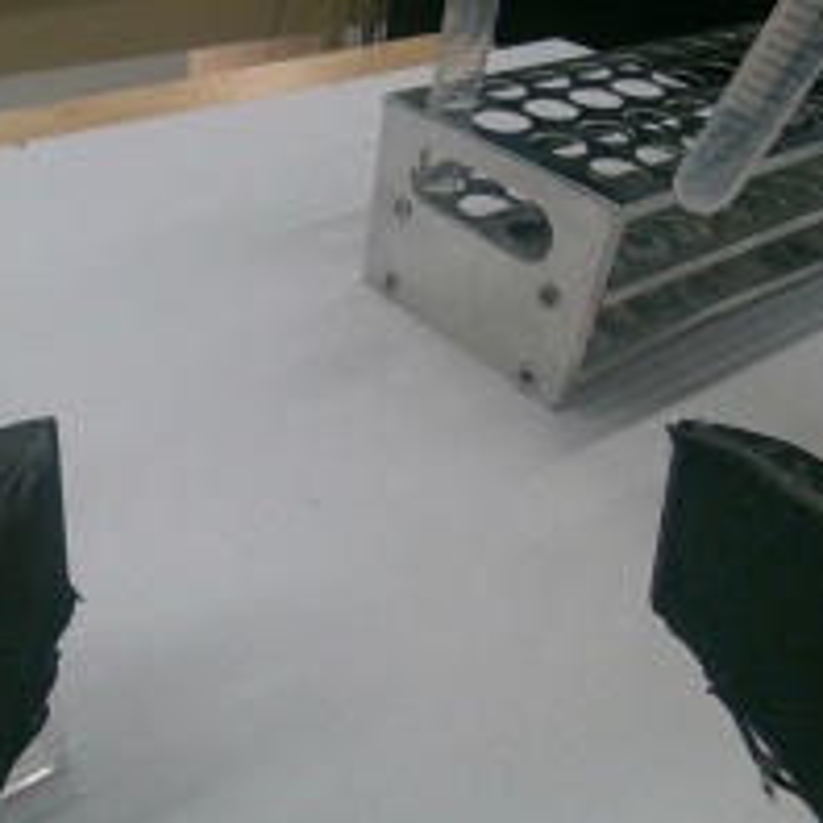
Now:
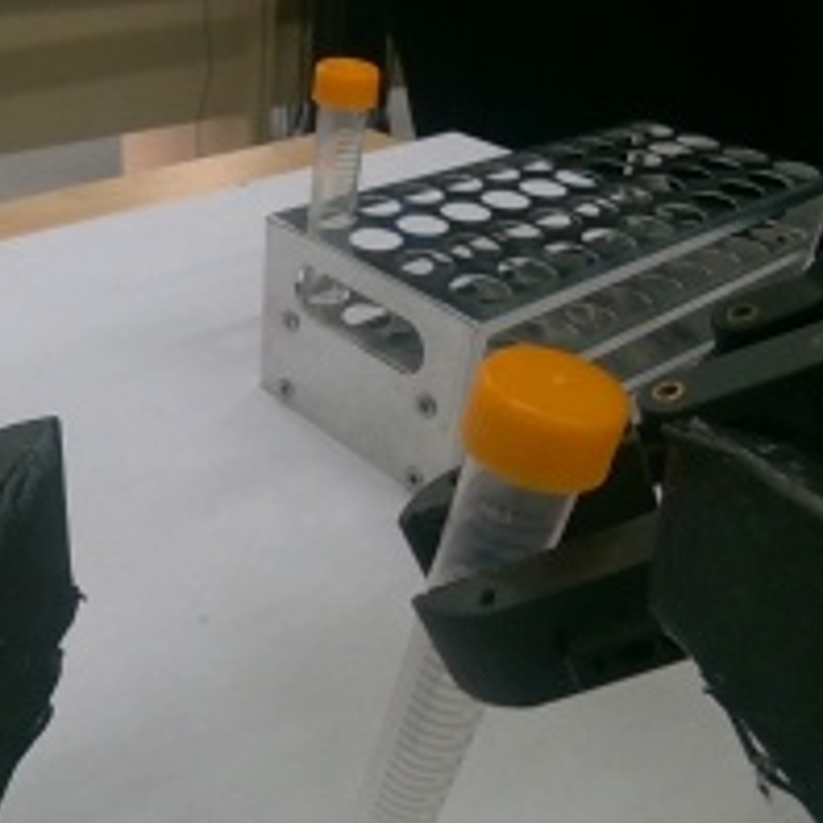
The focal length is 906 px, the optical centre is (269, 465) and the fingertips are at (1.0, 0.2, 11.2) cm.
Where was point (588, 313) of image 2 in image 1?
[722, 211]
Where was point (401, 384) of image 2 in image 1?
[521, 274]
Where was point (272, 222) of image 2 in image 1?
[390, 102]
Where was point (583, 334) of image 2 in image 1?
[714, 234]
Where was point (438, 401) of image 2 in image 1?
[563, 291]
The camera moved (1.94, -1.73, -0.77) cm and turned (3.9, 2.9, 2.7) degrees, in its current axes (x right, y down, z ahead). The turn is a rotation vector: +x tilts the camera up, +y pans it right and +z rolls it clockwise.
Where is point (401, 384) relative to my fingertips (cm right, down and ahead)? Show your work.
Same point in image 1: (521, 274)
Lens distortion: small
With the camera's turn undone = (521, 274) rotated by (-3.9, -2.9, -2.7) degrees = (462, 329)
Parallax in x = 462 - 401 = 61 px
Pixels from centre = 462 - 269 = 193 px
Depth = (focal length * move right - pixels from centre * move ahead) / parallax = (906 * 1.94 - 193 * (-0.77)) / 61 = (1757.64 - (-148.61)) / 61 = 1906.25 / 61 = 31.2 cm
Right of the camera = (x - centre x) * depth / focal length = (401 - 269) * 31.2 / 906 = 4.5 cm
Down from the camera = (y - centre y) * depth / focal length = (384 - 465) * 31.2 / 906 = -2.8 cm
Offset = (right, down, depth) - fingertips = (4.5, -2.8, 31.2) - (1.0, 0.2, 11.2) = (3.5, -3.0, 20.0) cm
Is that point where the fingertips would close? no
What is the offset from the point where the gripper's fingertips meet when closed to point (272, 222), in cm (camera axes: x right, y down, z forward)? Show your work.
Same point in image 1: (390, 102)
Lens distortion: small
With the camera's turn undone = (390, 102) rotated by (-3.9, -2.9, -2.7) degrees = (326, 169)
Parallax in x = 326 - 272 = 54 px
Pixels from centre = 326 - 269 = 57 px
Depth = (focal length * move right - pixels from centre * move ahead) / parallax = (906 * 1.94 - 57 * (-0.77)) / 54 = (1757.64 - (-43.89)) / 54 = 1801.53 / 54 = 33.4 cm
Right of the camera = (x - centre x) * depth / focal length = (272 - 269) * 33.4 / 906 = 0.1 cm
Down from the camera = (y - centre y) * depth / focal length = (222 - 465) * 33.4 / 906 = -9.0 cm
Offset = (right, down, depth) - fingertips = (0.1, -9.0, 33.4) - (1.0, 0.2, 11.2) = (-0.9, -9.2, 22.2) cm
Is that point where the fingertips would close? no
